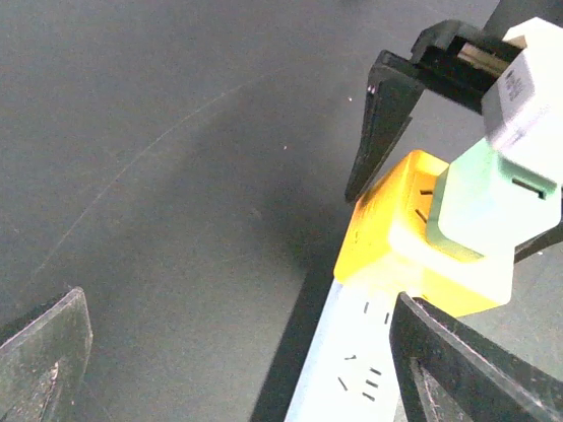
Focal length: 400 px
A scanner reads this picture one horizontal line at a time, beginning with the bottom line. Which of the yellow socket block at (390,238) or the plug at (526,97) does it reach first? Answer: the yellow socket block
Which way, left or right in the image, would the plug at (526,97) be shoved if the white power strip at (350,376) were pushed straight into it? Answer: right
Suppose the yellow socket block at (390,238) and the plug at (526,97) swapped spots. In the image, which side of the plug at (526,97) would the yellow socket block at (390,238) then be on: left or right? Answer: right
If the gripper's lateral error is its position minus the yellow socket block at (390,238)'s, with leftward positive in the camera view, is that error positive or negative? Answer: positive
